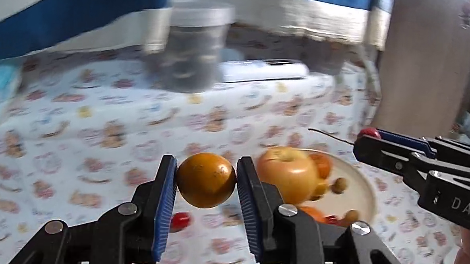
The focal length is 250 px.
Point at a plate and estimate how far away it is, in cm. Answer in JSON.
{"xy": [358, 198], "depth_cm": 30.5}
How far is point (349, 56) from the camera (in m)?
0.45
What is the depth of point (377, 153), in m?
0.13
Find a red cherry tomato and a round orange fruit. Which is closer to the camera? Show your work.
Red cherry tomato: pixel (181, 219), depth: about 27.8 cm
Round orange fruit: pixel (206, 179), depth: about 10.4 cm
Comparison: 10.4 < 27.8
Closer to the camera: round orange fruit
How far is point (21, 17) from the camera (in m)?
0.20
